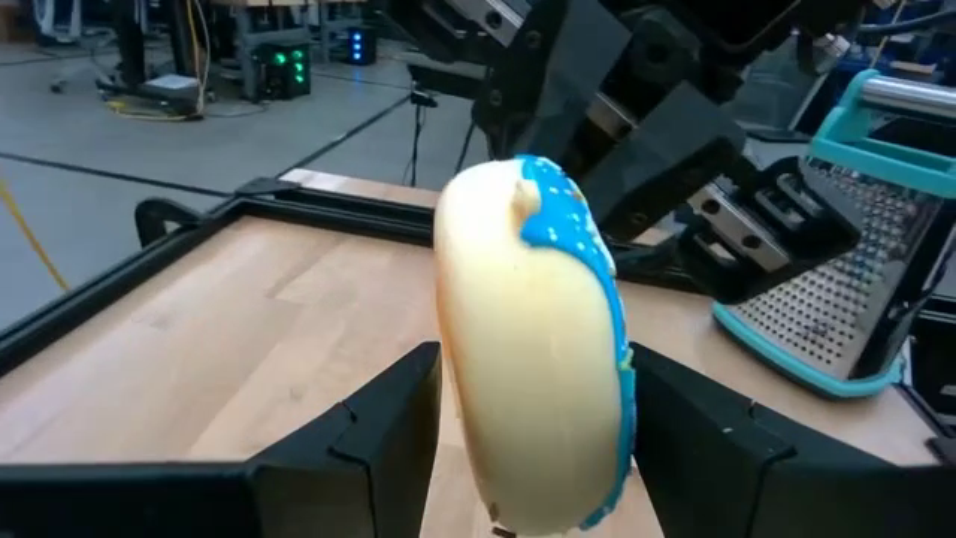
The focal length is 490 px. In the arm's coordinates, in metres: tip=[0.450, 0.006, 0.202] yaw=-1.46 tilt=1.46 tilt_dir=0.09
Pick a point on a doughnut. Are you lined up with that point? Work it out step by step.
Doughnut: pixel (535, 351)
Where the gripper would land if it went straight down: (526, 358)
Offset right in the image ≈ -0.004 m
Offset up in the image ≈ -0.024 m
Image right, in the arm's axes = (cos(yaw), sin(yaw)) = (cos(-1.46), sin(-1.46)) = (0.111, -0.994)
Image up, in the arm's axes = (-sin(yaw), cos(yaw)) = (0.994, 0.111)
Move = offset right * image right + offset up * image up = -0.004 * (0.111, -0.994) + (-0.024) * (0.994, 0.111) = (-0.024, 0.001) m
Target = tip + move = (0.450, 0.006) + (-0.024, 0.001) = (0.426, 0.007) m
Length of the move = sqrt((-0.024)^2 + 0.001^2) = 0.024 m
Lined up (within 0.02 m)? 0.024 >= 0.02, so no
